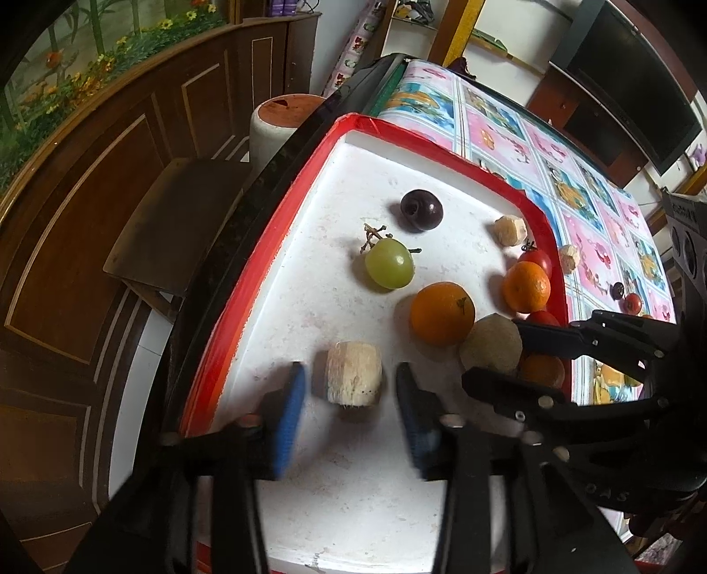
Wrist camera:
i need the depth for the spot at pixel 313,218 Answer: 16.2 cm
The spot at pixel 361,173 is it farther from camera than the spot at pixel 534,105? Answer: No
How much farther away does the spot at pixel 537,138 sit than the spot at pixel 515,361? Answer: 23.5 cm
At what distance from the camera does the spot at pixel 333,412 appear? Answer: 12.1 cm
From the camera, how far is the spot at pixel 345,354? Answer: 11.2 cm
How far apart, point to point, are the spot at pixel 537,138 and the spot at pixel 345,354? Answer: 54.3 cm
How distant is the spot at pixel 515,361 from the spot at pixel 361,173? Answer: 16.2 cm
